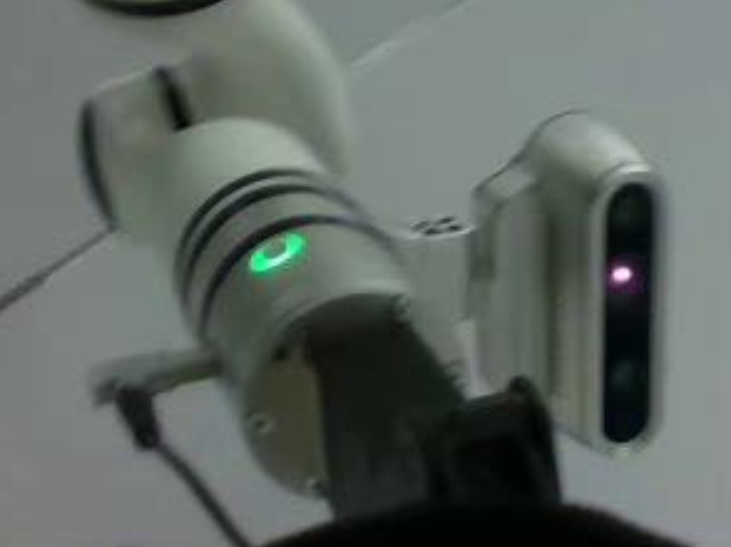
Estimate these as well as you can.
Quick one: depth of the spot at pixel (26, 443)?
697 millimeters
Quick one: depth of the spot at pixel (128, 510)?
720 millimeters
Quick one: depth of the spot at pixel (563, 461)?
809 millimeters
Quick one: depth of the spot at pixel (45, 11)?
670 millimeters
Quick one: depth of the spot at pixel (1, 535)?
699 millimeters
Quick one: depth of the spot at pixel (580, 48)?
771 millimeters
